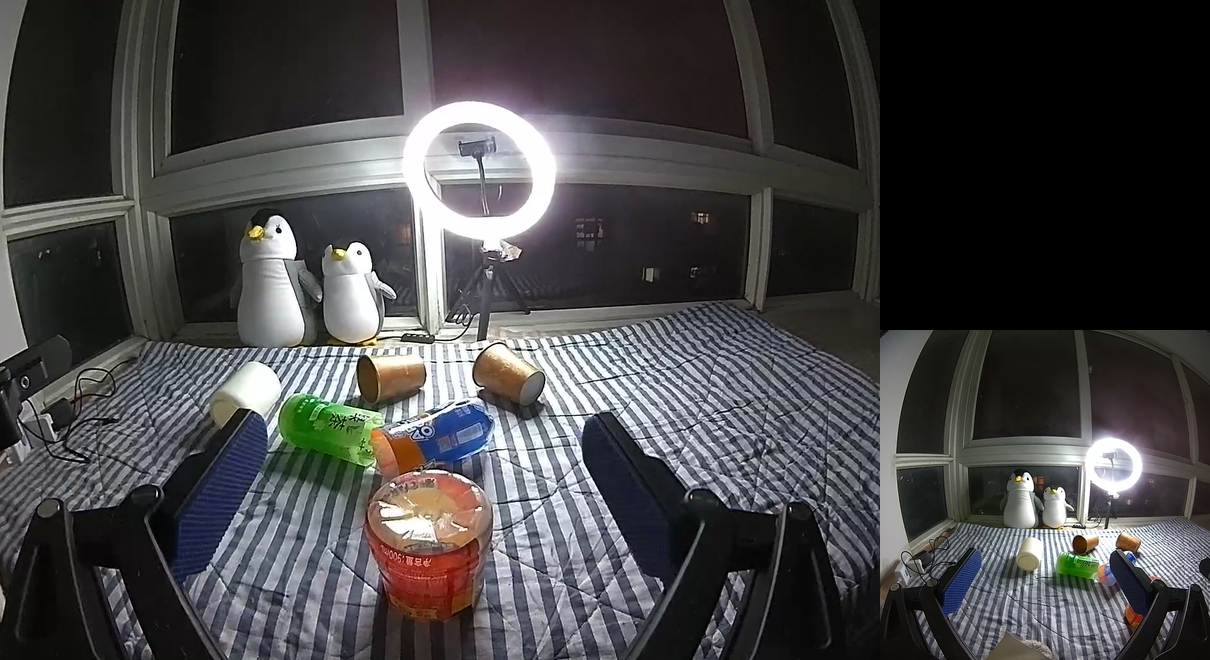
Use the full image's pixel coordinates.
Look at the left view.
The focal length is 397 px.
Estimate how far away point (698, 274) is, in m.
0.856
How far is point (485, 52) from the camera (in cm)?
72.9
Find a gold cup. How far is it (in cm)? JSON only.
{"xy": [390, 377], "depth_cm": 54.2}
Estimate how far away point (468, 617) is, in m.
0.225
